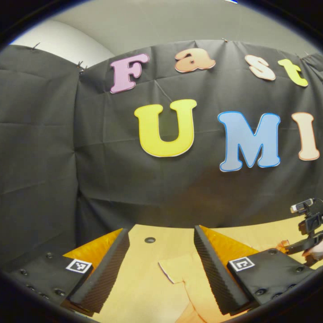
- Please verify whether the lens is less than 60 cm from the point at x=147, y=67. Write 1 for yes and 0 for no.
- 0
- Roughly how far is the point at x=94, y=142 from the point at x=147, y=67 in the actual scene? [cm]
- Just about 73.9 cm.
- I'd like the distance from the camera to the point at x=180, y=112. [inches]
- About 28.7 in from the camera.
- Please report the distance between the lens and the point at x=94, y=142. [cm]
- The camera is 90.4 cm from the point at x=94, y=142.
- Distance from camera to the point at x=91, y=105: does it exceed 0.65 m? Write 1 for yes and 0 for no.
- 1
